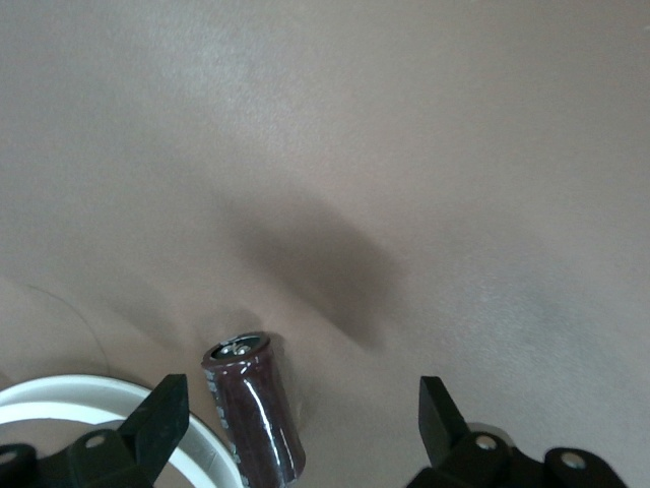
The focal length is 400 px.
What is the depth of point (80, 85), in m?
0.162
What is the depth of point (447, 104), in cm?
16.1
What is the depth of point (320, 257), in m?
0.174
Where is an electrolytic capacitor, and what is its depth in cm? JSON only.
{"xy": [245, 383], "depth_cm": 16.0}
